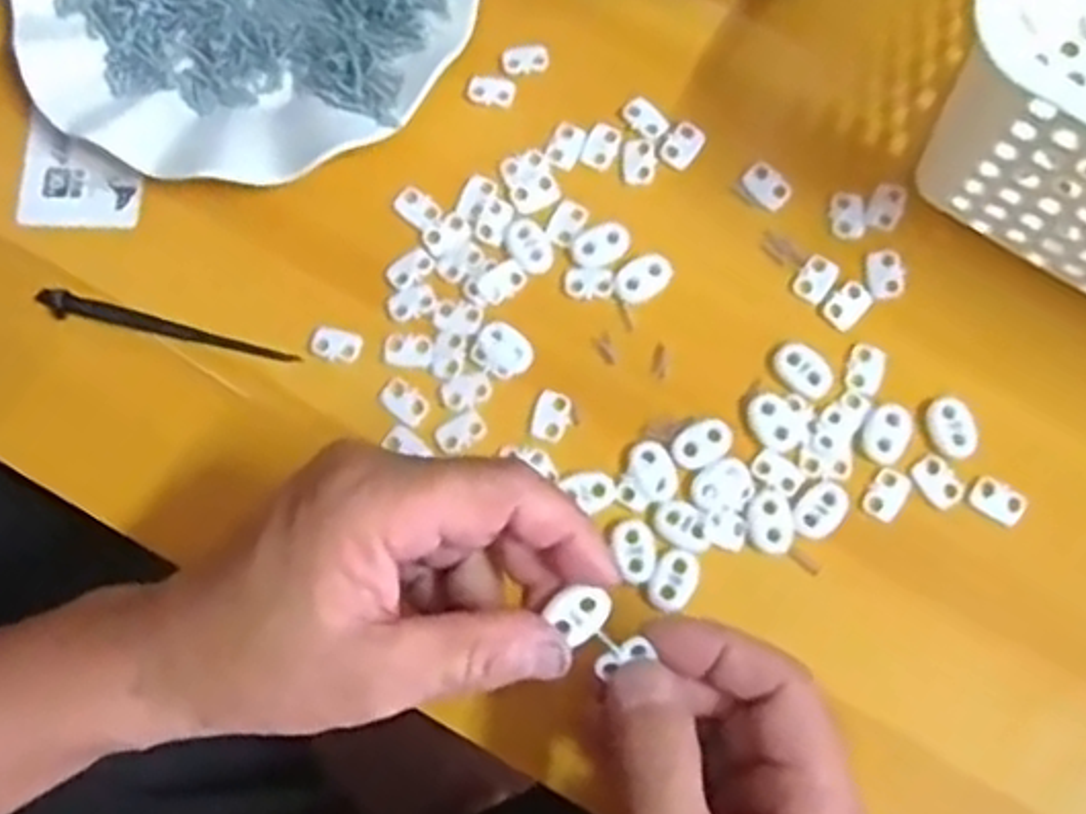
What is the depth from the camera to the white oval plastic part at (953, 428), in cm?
41.4
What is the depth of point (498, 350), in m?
0.426
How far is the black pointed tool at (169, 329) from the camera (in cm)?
44.0
